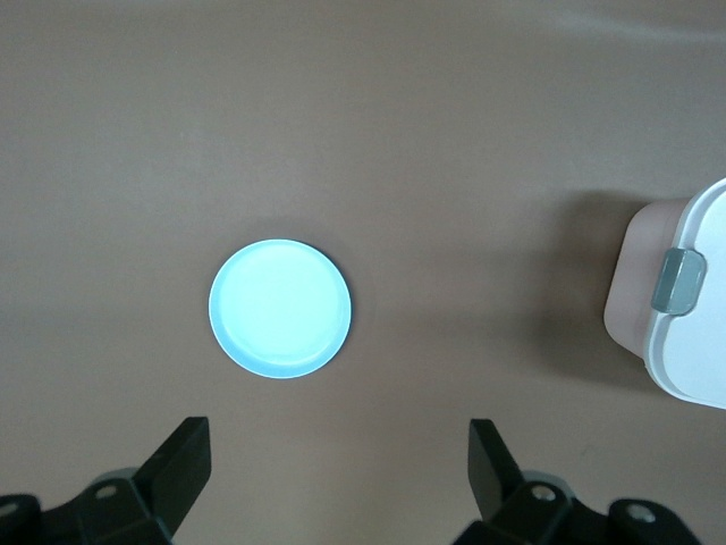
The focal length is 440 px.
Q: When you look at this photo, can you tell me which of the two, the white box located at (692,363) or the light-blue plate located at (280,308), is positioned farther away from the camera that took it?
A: light-blue plate
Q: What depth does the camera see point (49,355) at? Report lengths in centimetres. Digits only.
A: 60.4
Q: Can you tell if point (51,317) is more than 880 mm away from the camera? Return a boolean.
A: False
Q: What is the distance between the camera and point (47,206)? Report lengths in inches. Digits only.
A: 22.6
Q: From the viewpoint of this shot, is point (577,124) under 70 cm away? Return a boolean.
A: True
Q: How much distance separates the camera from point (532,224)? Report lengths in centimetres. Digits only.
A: 57.8
